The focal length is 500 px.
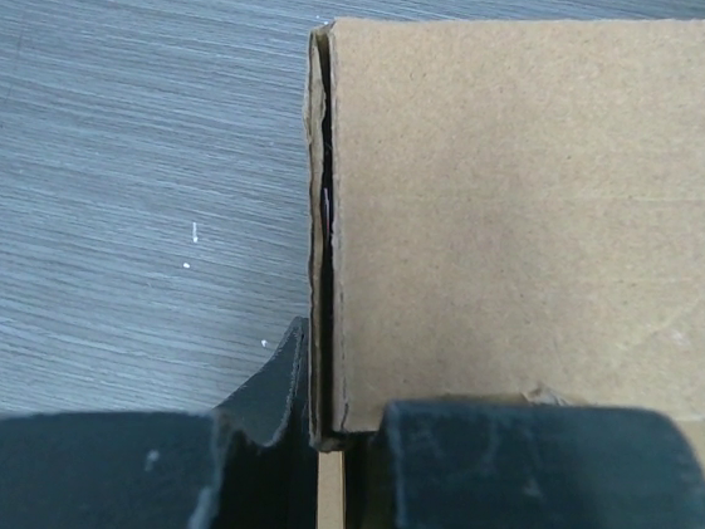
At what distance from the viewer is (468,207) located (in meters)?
0.07

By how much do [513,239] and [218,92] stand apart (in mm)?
245

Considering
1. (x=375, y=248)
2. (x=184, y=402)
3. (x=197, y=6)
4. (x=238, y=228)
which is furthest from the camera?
(x=197, y=6)

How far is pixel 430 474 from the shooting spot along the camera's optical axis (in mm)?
32

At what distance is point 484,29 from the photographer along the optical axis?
0.242 ft

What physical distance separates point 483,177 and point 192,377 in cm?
20.0

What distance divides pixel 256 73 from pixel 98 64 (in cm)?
8.9

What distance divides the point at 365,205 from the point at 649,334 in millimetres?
38

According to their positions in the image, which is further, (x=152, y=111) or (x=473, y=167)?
(x=152, y=111)

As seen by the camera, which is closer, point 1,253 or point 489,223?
point 489,223

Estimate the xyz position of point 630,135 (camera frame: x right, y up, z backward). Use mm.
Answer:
(39, 18, -69)

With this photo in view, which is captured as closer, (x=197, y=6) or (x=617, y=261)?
(x=617, y=261)

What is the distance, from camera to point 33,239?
9.63 inches

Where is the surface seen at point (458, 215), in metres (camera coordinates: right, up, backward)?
(0.014, 0.006, -0.064)

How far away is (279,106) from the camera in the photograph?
270 millimetres

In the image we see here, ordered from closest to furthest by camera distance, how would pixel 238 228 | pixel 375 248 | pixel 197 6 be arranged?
pixel 375 248 < pixel 238 228 < pixel 197 6

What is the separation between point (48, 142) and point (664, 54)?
28.1cm

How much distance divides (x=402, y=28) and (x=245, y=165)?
0.654 ft

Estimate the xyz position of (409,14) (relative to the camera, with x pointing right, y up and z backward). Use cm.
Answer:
(3.3, 14.6, -29.0)

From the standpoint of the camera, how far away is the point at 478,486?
31mm

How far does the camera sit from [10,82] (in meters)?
0.27

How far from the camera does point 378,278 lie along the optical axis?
0.202ft

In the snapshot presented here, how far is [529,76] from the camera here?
0.07 metres
